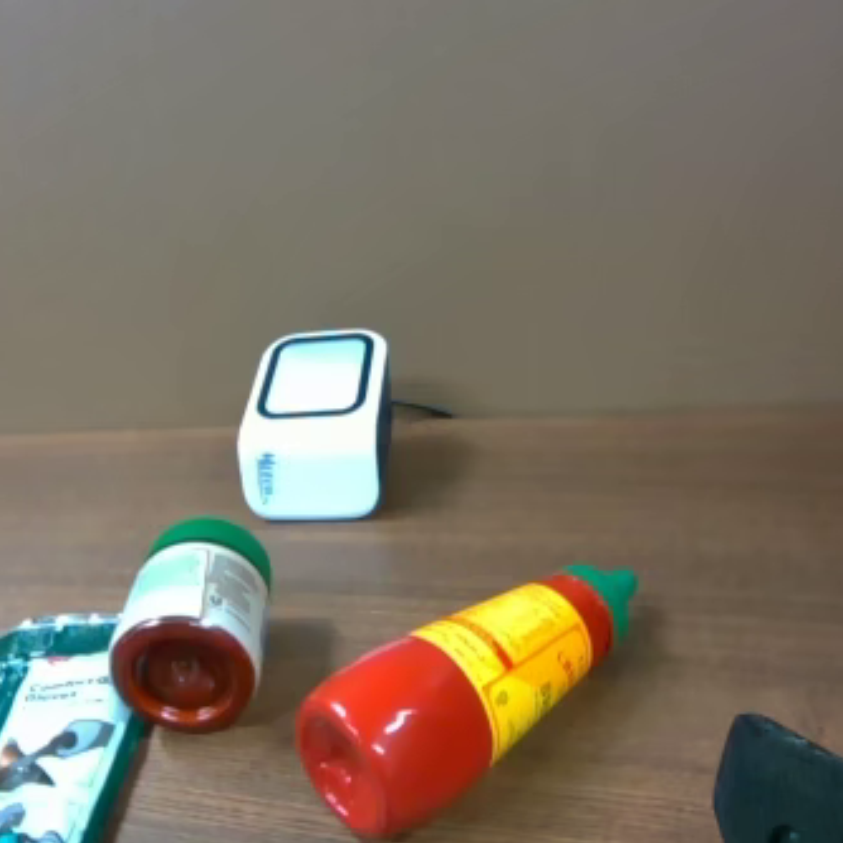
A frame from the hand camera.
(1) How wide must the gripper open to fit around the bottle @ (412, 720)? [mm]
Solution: Approximately 51 mm.
